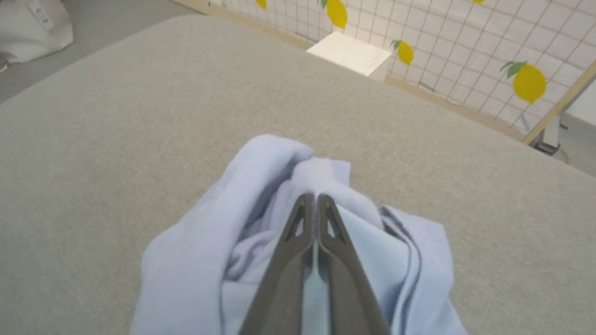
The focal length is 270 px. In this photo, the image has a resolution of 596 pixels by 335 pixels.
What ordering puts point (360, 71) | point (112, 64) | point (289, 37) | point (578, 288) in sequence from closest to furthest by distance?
1. point (578, 288)
2. point (112, 64)
3. point (360, 71)
4. point (289, 37)

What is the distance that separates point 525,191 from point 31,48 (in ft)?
5.37

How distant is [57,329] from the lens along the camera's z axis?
20.2 centimetres

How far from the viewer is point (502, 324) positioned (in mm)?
183

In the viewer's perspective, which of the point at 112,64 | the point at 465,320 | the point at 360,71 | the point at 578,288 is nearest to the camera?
the point at 465,320

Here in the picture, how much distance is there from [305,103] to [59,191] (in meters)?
0.28

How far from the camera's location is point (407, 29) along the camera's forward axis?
756 millimetres

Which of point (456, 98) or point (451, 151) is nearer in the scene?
point (451, 151)

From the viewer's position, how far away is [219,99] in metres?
0.34

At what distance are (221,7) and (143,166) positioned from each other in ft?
3.75

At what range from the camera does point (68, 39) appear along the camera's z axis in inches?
45.34

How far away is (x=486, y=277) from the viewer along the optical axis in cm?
20.4

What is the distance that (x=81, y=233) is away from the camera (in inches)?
9.51

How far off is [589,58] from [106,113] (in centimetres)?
91.2

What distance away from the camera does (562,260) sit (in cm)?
21.5

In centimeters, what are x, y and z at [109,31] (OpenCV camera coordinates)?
(-86.2, -62.0, 122.2)

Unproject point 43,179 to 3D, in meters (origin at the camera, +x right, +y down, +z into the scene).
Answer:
(-0.271, 0.012, 0.280)

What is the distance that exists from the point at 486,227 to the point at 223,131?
0.919ft

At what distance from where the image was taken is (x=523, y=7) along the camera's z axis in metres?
0.57

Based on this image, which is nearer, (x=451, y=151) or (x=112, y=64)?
(x=451, y=151)

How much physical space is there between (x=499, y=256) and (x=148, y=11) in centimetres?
166.4

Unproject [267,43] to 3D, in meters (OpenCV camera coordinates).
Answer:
(-0.050, -0.203, 0.442)

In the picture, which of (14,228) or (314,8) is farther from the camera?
(314,8)
